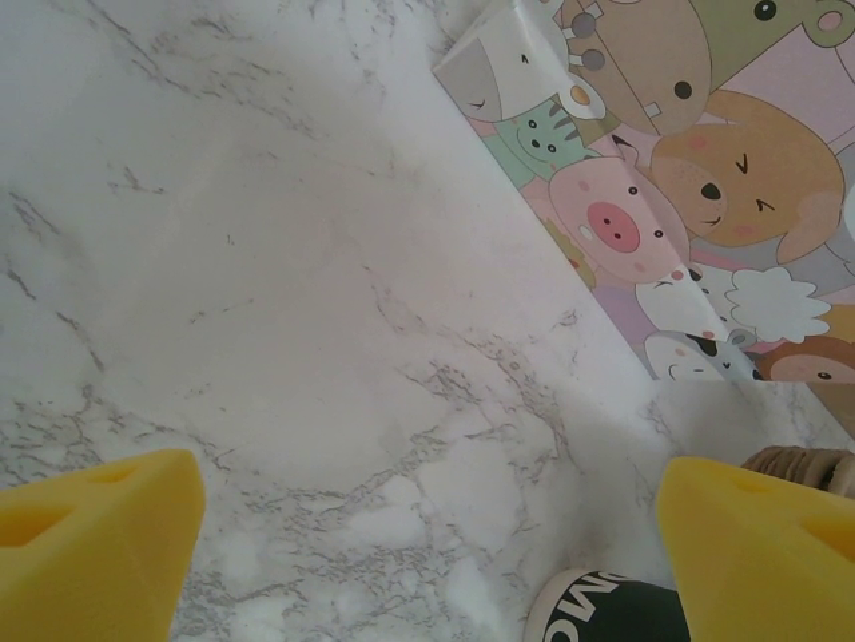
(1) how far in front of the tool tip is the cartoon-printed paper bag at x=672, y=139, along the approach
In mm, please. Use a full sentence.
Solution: Counting only the direction the gripper points, the cartoon-printed paper bag at x=672, y=139 is ahead of the jaw tips by 124 millimetres.
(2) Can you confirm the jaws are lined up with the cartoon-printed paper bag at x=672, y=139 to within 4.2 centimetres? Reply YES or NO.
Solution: NO
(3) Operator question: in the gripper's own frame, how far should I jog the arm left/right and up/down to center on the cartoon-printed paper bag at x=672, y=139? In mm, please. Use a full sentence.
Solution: In the end effector's frame, pointing the fingers straight at the cartoon-printed paper bag at x=672, y=139 calls for a shift of 84 millimetres to the right and 39 millimetres up.
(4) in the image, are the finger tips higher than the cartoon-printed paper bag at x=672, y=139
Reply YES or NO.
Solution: NO.
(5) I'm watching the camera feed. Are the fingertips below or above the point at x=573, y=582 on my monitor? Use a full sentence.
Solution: The fingertips appear above the point at x=573, y=582 in the picture.
